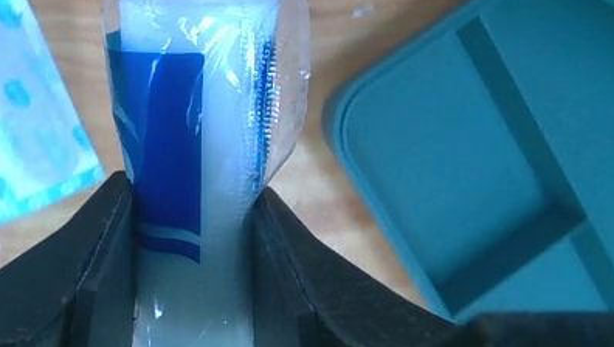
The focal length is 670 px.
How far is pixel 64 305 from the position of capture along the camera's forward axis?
0.075m

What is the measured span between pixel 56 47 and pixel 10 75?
21 millimetres

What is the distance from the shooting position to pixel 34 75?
0.800 ft

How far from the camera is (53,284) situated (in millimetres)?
83

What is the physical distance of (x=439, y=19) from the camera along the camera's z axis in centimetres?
27.4

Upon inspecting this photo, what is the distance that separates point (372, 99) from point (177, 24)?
0.597 feet

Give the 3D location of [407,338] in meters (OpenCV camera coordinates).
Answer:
(0.010, 0.017, 0.074)

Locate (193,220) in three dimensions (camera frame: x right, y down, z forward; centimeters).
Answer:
(-2.1, 0.9, 12.2)

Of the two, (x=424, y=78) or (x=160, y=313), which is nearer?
(x=160, y=313)

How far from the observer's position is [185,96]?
0.114 m

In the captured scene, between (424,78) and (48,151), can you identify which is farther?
(424,78)

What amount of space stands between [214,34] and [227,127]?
0.017 m

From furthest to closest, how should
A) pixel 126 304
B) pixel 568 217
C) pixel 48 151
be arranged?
1. pixel 568 217
2. pixel 48 151
3. pixel 126 304

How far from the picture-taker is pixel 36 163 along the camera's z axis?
0.819 ft

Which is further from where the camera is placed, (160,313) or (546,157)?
(546,157)

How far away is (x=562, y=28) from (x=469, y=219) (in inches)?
3.60

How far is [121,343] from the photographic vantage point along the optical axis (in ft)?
0.348

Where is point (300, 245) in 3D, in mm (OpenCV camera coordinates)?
(-2, 11, 105)

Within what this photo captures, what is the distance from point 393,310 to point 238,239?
49 millimetres

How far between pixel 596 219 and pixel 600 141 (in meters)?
0.035

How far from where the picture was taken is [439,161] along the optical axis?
303mm

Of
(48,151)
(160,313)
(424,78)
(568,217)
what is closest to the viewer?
(160,313)

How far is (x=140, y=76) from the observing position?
0.374ft
